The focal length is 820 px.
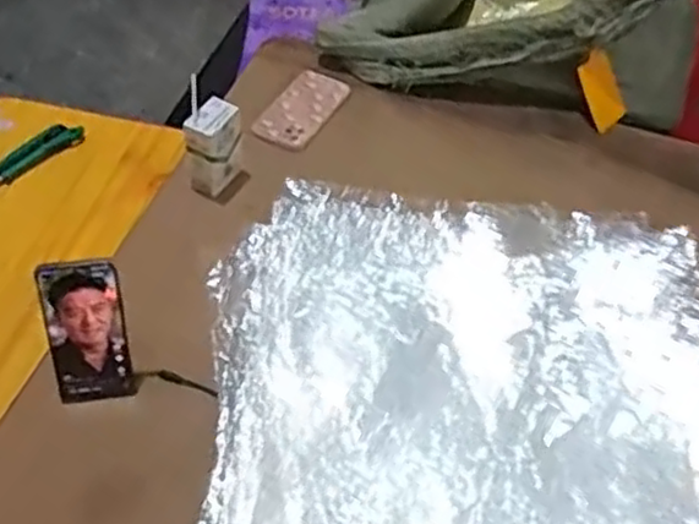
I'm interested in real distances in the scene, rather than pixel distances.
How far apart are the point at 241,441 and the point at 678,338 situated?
1.043 feet

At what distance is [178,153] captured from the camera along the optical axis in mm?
1144

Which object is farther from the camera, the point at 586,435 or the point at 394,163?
the point at 394,163

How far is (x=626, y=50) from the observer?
1.260 m

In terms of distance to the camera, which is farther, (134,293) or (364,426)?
(134,293)

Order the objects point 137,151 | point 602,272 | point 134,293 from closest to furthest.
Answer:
point 602,272
point 134,293
point 137,151

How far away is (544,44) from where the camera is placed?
1213mm

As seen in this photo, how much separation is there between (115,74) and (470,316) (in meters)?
1.654

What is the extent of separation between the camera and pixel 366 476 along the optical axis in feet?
1.784

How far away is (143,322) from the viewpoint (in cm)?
103.5

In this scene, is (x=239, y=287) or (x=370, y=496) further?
(x=239, y=287)

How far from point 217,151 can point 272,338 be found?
0.492 meters

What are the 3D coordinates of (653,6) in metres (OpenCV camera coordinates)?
(0.441, -0.371, 1.179)

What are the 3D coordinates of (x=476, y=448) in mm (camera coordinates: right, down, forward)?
(86, 125, 557)

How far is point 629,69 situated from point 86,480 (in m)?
0.980

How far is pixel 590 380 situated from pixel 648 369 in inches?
1.69

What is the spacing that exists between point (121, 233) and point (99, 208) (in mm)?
43

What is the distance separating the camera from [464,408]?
574mm

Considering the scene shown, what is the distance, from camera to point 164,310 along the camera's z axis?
3.453 ft

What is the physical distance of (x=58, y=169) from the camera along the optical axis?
3.667 feet

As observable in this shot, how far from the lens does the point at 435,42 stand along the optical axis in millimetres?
1235

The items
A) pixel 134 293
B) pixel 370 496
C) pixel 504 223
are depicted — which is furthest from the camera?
pixel 134 293

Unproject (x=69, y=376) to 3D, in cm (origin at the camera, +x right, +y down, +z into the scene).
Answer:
(-29.3, 11.9, 86.3)
